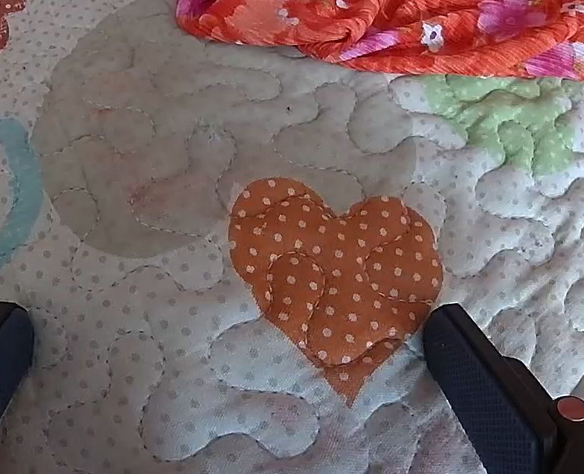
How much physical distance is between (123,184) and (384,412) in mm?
88

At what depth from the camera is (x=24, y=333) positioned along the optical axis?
0.311ft

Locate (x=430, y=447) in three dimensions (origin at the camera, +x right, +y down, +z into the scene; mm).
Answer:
(33, 49, 97)

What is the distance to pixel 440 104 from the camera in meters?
0.146

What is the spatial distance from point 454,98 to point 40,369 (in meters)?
0.148

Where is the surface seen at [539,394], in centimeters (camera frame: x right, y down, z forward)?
(4.7, 3.1, 7.6)

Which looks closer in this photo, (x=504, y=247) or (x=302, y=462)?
(x=302, y=462)

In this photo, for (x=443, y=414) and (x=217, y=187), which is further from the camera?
(x=217, y=187)

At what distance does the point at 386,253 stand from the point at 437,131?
0.155ft

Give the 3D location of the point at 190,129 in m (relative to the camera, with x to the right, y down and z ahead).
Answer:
(-0.029, -0.031, 0.130)

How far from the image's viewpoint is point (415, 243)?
12.3 cm

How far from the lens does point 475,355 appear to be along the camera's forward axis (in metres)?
0.089

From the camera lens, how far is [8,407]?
0.298 ft

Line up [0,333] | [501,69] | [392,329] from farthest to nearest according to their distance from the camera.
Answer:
[501,69] > [392,329] > [0,333]

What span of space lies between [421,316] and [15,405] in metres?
0.100

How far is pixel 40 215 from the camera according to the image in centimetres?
11.2

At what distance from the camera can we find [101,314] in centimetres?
10.4

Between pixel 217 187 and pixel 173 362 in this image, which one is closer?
pixel 173 362

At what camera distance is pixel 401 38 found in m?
0.145

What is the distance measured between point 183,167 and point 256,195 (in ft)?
0.071

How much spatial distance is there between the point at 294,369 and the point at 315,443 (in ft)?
0.059

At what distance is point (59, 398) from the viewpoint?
0.094 metres

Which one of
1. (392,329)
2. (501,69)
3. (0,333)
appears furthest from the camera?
(501,69)
